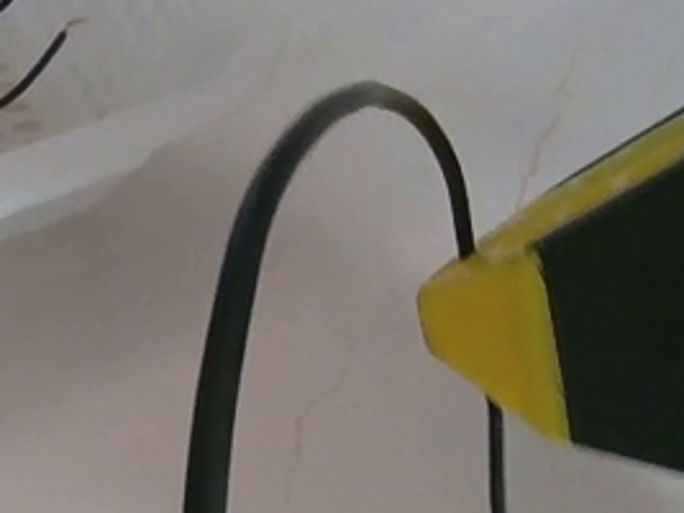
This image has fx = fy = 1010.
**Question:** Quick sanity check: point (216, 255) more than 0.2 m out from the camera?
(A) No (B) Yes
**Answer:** (B)

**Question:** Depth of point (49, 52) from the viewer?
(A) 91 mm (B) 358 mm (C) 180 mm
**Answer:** (B)

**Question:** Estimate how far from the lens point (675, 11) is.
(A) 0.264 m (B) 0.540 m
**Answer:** (B)

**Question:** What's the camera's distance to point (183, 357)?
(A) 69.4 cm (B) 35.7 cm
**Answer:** (B)

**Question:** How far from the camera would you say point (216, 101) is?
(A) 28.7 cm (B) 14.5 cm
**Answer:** (A)

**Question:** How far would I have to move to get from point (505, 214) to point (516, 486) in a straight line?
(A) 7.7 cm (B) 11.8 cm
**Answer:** (B)

